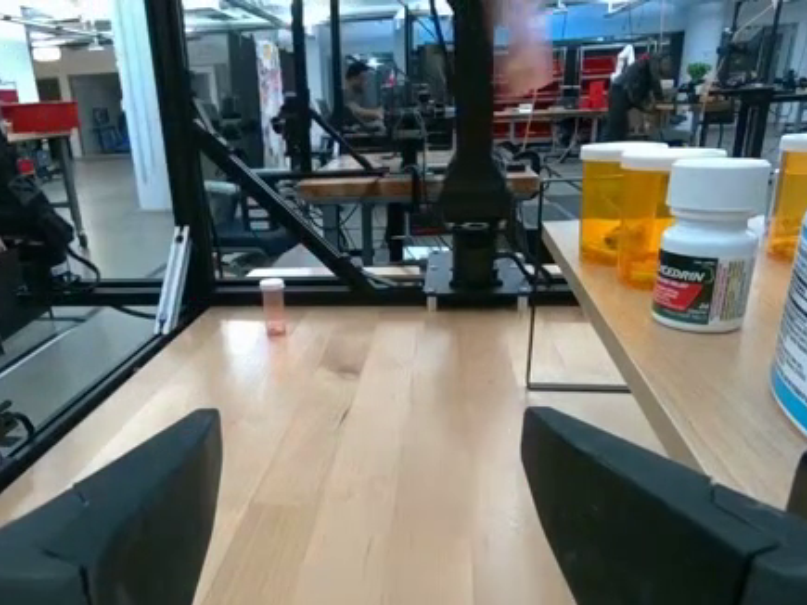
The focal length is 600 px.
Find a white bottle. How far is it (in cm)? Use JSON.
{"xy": [715, 184], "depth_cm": 22.8}
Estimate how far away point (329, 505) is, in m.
0.392
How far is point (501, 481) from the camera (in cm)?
40.7
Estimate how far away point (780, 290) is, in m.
0.294
